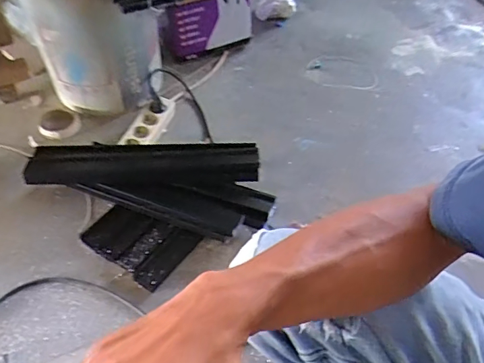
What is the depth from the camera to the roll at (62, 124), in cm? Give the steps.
Opposite edges: (38, 125), (81, 125)
Actual size parallel to the image plane: about 10.3 cm
Size in the image = 81 - 38 = 43 px
Focal length: about 460 px
Distance from the camera = focal length * actual size / size in the image = 460 * 10.3 / 43 = 110.2 cm
